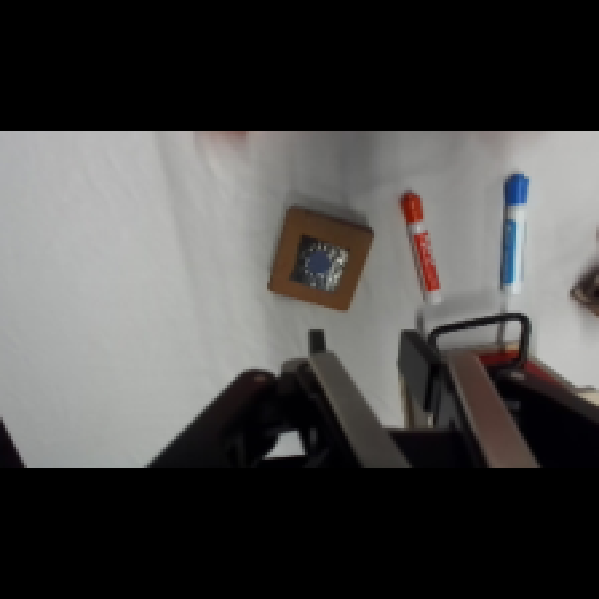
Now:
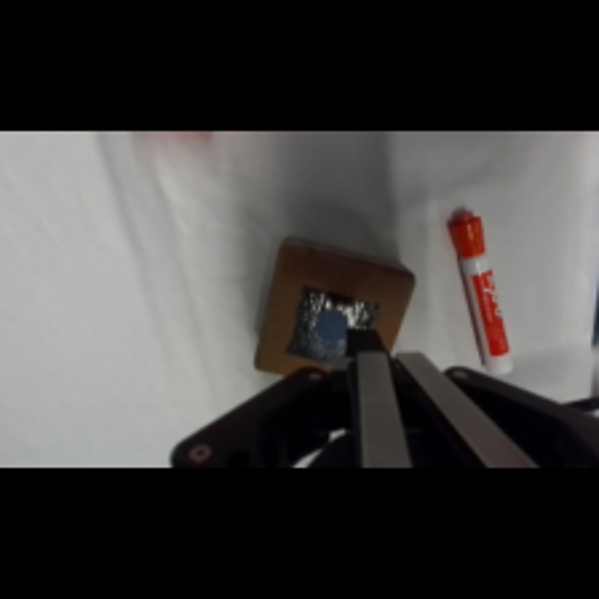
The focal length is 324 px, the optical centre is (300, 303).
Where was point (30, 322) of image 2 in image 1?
[115, 259]
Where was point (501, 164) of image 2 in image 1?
[434, 160]
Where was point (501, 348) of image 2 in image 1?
[433, 286]
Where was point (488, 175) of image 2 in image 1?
[426, 167]
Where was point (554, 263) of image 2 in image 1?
[471, 229]
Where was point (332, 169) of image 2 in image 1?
[324, 160]
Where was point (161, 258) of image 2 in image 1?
[208, 216]
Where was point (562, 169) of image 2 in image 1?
[475, 165]
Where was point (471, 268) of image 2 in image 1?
[414, 230]
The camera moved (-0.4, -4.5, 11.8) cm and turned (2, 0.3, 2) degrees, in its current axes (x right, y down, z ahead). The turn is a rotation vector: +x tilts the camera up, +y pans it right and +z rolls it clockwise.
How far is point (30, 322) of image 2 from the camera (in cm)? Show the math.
In image 1: (115, 259)
Lens distortion: small
Without the rotation = (115, 259) rotated by (-2, -0.3, -2) degrees = (112, 277)
Shift in x = 112 - 30 = 82 px
Pixels from centre = 112 - 300 = -188 px
Depth = (focal length × move right - pixels from centre × move ahead) / shift = (324 × (-0.4) - (-188) × 11.8) / 82 = (-129.6 - (-2218.4)) / 82 = 2088.8 / 82 = 25.5 cm
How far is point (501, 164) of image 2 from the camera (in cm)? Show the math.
In image 1: (434, 160)
Lens distortion: small
Without the rotation = (434, 160) rotated by (-2, -0.3, -2) degrees = (425, 169)
Shift in x = 425 - 501 = -76 px
Pixels from centre = 425 - 300 = 125 px
Depth = (focal length × move right - pixels from centre × move ahead) / shift = (324 × (-0.4) - 125 × 11.8) / (-76) = (-129.6 - 1475) / (-76) = -1604.6 / (-76) = 21.1 cm
